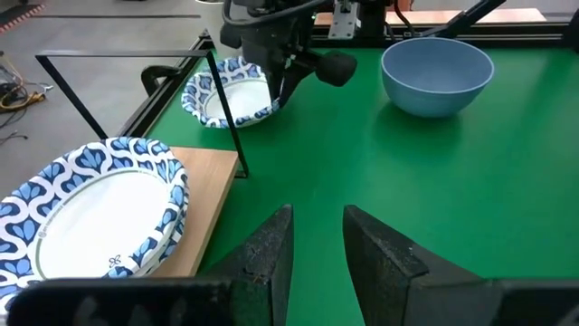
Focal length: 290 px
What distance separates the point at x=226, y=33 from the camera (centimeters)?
38.9 centimeters

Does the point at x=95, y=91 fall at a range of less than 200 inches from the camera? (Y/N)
Y

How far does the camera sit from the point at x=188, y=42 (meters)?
2.689 meters

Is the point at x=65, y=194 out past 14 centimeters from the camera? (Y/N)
Y

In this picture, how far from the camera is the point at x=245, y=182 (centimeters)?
40.3 centimeters

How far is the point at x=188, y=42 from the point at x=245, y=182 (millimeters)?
2717 millimeters

